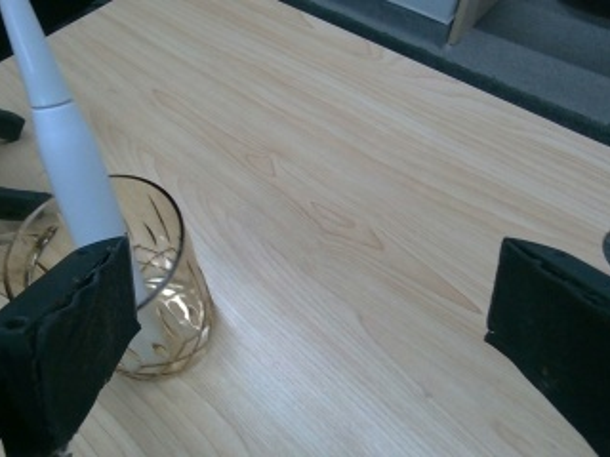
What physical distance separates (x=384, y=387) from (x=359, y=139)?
0.631ft

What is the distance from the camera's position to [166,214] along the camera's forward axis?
20.1 cm

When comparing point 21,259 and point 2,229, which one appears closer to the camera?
point 21,259

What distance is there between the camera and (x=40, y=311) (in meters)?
0.060

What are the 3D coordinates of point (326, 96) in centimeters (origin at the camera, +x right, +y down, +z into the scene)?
(1.9, -11.8, 37.0)

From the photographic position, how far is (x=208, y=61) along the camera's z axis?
1.302 ft

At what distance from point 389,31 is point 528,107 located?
1.697 feet

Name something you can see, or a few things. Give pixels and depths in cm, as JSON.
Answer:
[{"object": "white stick", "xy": [67, 155], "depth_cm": 16.0}, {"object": "mug", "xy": [161, 286], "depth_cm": 15.9}]

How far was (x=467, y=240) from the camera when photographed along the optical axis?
0.958 ft

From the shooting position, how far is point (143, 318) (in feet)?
0.536

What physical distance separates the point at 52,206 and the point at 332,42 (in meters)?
0.320

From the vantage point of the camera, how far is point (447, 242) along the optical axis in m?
0.290

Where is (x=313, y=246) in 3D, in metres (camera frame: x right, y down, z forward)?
(0.005, 0.012, 0.288)

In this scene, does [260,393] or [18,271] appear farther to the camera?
[260,393]

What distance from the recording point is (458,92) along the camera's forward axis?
37.4 cm

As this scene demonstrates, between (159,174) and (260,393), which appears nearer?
(260,393)

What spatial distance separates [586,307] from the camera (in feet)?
0.232

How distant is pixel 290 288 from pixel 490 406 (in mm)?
131
